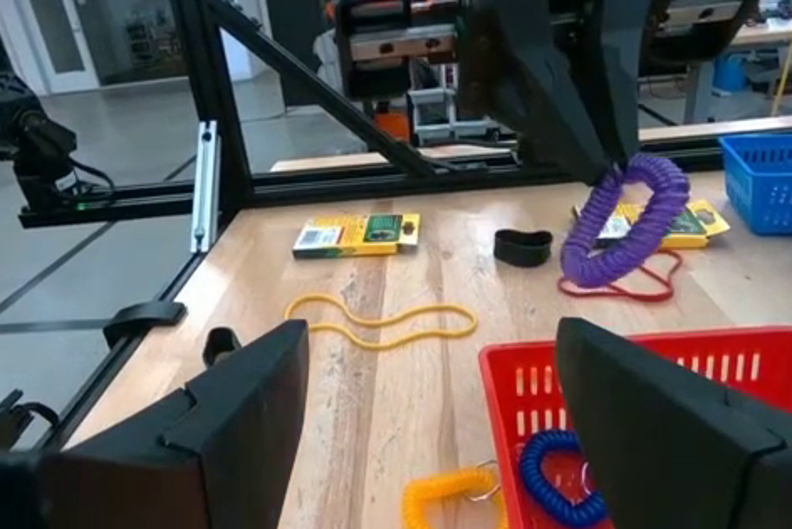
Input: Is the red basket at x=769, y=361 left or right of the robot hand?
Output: right
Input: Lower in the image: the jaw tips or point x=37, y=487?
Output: point x=37, y=487
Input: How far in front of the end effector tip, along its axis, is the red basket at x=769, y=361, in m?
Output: 0.127 m
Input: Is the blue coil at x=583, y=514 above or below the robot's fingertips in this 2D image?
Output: below
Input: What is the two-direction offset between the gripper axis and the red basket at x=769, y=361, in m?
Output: 0.177 m to the right / 0.087 m down
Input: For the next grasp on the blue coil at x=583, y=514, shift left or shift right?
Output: right
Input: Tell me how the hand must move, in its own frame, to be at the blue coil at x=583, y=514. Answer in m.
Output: 0.077 m to the right / 0.134 m down / 0.081 m forward
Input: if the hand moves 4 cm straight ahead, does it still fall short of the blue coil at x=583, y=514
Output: yes
